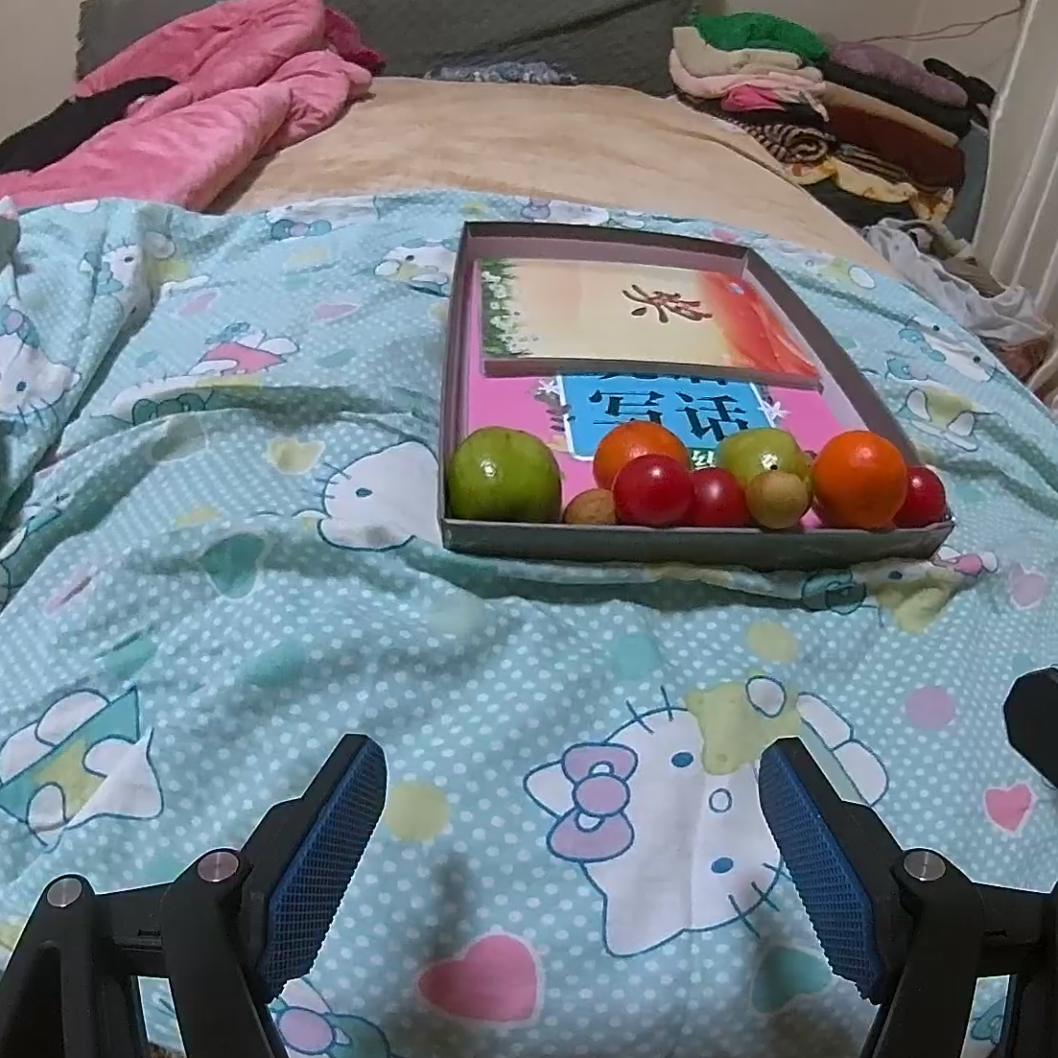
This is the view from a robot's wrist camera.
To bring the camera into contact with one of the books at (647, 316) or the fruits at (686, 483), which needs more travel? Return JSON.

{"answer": "the books"}

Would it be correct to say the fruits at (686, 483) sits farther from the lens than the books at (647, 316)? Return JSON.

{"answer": "no"}

